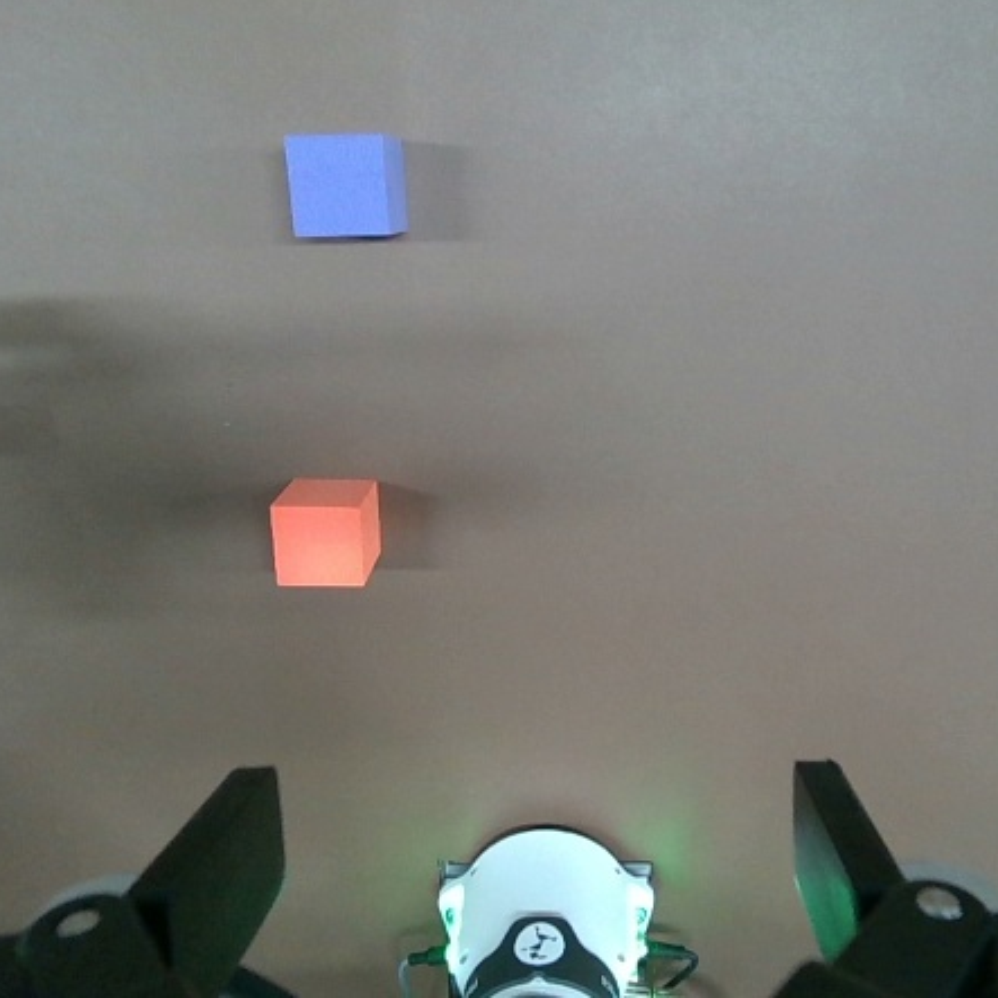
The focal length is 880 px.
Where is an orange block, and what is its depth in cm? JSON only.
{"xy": [323, 519], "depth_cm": 60.2}
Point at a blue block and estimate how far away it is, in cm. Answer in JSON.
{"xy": [348, 176], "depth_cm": 53.3}
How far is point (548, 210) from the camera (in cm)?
59.8
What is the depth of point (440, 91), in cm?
57.4
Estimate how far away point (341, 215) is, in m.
0.539
